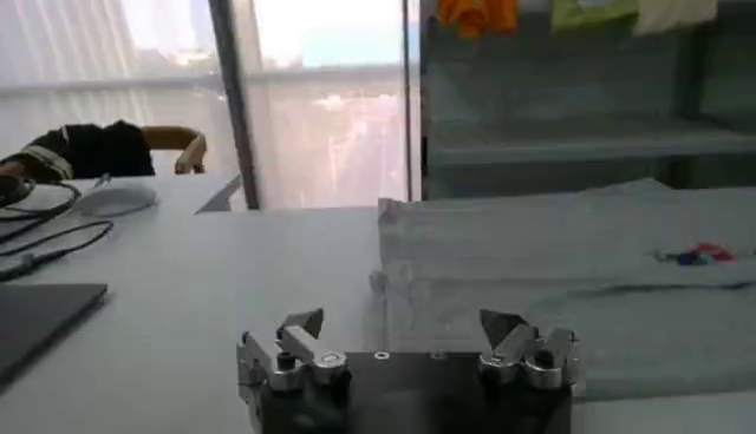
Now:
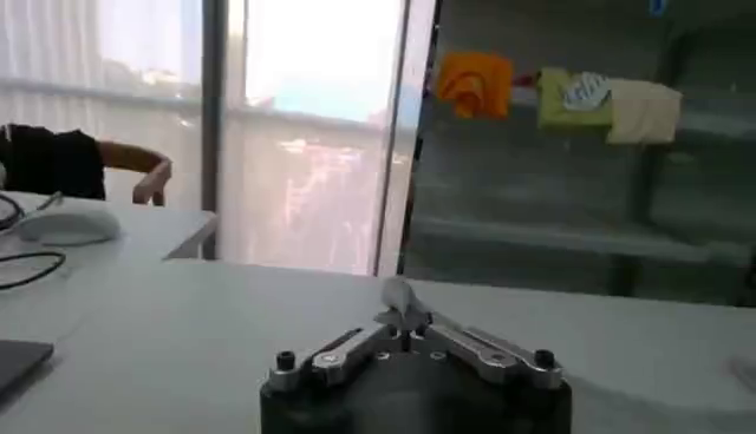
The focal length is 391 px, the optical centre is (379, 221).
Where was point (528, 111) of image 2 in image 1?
[540, 17]
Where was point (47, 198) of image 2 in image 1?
[98, 180]
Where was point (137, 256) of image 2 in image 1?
[171, 216]
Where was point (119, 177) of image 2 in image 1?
[164, 157]
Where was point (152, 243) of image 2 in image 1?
[183, 204]
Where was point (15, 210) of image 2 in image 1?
[75, 193]
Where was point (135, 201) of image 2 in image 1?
[177, 172]
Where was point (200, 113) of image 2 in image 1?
[223, 84]
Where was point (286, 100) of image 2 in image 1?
[300, 56]
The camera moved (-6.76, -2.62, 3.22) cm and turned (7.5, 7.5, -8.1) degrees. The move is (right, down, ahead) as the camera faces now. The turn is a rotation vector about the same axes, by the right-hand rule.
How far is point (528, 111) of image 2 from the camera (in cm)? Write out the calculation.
In image 1: (540, 17)
Lens distortion: small
Corrected for the turn = (540, 17) rotated by (-7.5, -7.5, 8.1) degrees = (497, 104)
Shift in x = 497 - 528 = -31 px
Pixels from centre = 497 - 379 = 118 px
Depth = (focal length * move right - pixels from centre * move ahead) / shift = (391 * (-6.76) - 118 * 3.22) / (-31) = (-2643.16 - 379.96) / (-31) = -3023.12 / (-31) = 97.5 cm
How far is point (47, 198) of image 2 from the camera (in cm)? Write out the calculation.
In image 1: (98, 180)
Lens distortion: small
Corrected for the turn = (98, 180) rotated by (-7.5, -7.5, 8.1) degrees = (23, 183)
Shift in x = 23 - 47 = -24 px
Pixels from centre = 23 - 379 = -356 px
Depth = (focal length * move right - pixels from centre * move ahead) / shift = (391 * (-6.76) - (-356) * 3.22) / (-24) = (-2643.16 - (-1146.32)) / (-24) = -1496.84 / (-24) = 62.4 cm
